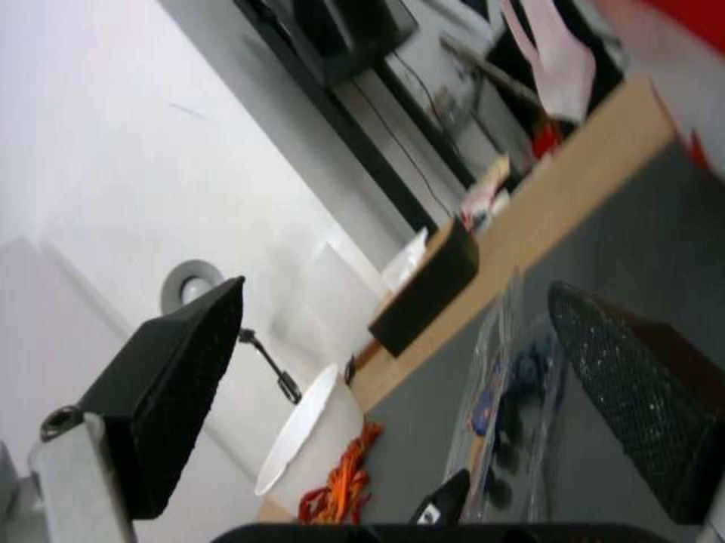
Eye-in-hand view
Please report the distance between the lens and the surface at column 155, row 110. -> About 0.930 m
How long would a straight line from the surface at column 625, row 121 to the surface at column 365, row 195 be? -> About 0.615 m
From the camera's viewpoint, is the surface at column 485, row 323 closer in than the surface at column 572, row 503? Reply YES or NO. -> NO
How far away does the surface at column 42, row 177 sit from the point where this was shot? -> About 1.111 m
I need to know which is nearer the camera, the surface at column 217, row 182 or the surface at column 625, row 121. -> The surface at column 625, row 121
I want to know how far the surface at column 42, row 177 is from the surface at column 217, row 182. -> About 0.629 m
